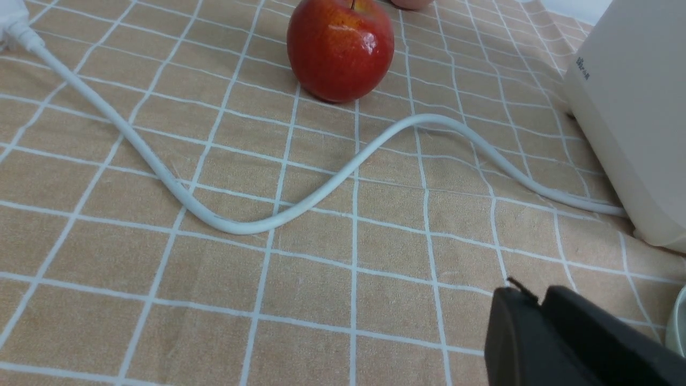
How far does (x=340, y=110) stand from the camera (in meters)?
0.33

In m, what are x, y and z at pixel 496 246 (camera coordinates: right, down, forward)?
(0.090, 0.029, 0.292)

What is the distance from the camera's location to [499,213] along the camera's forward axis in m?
0.32

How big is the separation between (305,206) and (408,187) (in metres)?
0.07

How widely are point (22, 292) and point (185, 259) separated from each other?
0.06m

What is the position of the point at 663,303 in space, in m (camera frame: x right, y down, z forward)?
(0.202, 0.067, 0.309)

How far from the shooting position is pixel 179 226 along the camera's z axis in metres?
0.23

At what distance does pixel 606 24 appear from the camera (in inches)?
16.21

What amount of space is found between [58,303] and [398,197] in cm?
17.9

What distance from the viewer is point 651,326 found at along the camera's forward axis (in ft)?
0.94

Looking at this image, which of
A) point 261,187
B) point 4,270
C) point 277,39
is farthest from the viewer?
point 277,39

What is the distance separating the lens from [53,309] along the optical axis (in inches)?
7.04

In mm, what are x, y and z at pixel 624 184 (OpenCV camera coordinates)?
(203, -11, 355)

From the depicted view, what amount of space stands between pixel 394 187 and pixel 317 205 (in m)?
0.06

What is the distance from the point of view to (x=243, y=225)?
235 millimetres

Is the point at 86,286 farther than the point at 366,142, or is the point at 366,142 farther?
the point at 366,142

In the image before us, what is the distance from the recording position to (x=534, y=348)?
9.0cm

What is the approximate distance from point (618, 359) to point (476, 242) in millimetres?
202

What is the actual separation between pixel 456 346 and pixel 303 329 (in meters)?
0.07

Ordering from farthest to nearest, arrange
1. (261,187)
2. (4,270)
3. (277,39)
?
(277,39) > (261,187) > (4,270)

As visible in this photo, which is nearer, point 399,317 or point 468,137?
point 399,317

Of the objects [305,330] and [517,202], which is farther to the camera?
[517,202]

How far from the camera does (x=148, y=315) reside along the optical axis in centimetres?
19.0
